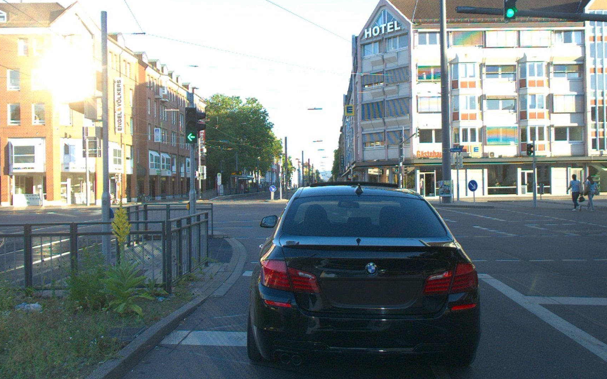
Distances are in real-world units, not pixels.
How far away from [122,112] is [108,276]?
59682mm

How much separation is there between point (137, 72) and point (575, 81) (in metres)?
51.9

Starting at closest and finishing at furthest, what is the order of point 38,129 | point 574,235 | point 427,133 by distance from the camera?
point 574,235
point 38,129
point 427,133

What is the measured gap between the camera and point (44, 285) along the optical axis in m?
7.53

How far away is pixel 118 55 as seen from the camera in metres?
64.9

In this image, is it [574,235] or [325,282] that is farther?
[574,235]

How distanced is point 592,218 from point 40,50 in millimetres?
52837

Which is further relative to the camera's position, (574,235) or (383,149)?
(383,149)

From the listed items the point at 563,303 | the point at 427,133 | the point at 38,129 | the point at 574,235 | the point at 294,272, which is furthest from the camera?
the point at 427,133

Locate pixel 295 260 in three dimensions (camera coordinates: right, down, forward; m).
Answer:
(-0.05, 0.45, 3.84)

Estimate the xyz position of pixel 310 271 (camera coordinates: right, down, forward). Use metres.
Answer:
(0.04, 0.52, 3.80)

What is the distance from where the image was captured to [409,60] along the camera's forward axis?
5627 centimetres

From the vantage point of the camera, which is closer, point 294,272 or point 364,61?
point 294,272

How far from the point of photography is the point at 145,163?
245 ft

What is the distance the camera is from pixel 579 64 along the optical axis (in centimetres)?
5710

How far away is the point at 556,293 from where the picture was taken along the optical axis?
26.2 feet

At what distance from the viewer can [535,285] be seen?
8401 mm

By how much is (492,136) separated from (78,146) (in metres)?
41.4

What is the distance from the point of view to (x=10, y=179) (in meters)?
56.6

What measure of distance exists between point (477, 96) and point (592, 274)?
49449mm

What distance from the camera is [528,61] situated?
56.5 meters

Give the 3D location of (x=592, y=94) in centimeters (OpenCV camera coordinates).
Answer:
(2867, -896, 5673)

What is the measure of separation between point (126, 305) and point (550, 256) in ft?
29.2
